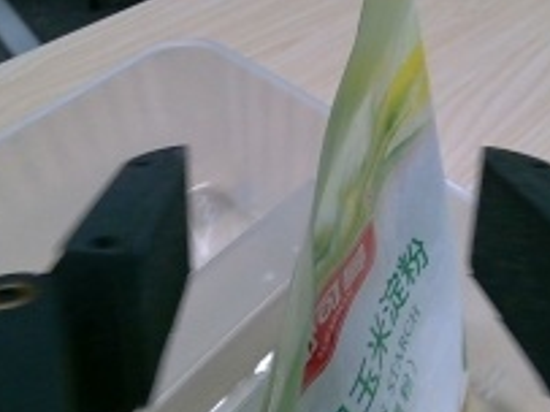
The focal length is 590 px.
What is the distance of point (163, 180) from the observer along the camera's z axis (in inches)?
3.70

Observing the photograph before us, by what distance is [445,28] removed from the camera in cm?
42.2

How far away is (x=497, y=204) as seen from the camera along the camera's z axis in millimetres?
96

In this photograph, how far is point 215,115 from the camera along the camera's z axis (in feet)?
0.927

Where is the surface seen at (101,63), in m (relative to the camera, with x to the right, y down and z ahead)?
(-0.121, -0.100, 0.414)

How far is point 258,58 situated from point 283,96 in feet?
0.557

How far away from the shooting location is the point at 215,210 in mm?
320

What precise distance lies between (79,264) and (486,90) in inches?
13.94

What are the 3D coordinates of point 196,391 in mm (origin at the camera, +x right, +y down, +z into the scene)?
(-33, 78, 251)

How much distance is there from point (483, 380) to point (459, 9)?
29.2cm

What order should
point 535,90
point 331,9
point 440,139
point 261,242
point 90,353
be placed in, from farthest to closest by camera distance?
point 331,9, point 535,90, point 440,139, point 261,242, point 90,353

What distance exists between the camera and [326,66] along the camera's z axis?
400 millimetres

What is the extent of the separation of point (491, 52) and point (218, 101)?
227 millimetres

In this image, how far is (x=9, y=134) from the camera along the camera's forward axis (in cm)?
23.2

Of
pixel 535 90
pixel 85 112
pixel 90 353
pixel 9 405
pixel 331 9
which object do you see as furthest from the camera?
pixel 331 9

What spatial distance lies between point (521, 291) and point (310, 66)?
0.329m

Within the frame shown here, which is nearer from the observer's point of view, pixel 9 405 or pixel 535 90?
pixel 9 405

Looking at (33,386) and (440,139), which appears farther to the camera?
(440,139)

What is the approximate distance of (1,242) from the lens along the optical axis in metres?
0.262

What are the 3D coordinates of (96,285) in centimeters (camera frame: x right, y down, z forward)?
(-2.2, 1.0, 7.5)

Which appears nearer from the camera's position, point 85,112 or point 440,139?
point 85,112

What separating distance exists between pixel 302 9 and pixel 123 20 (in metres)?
0.135

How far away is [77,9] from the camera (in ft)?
5.175
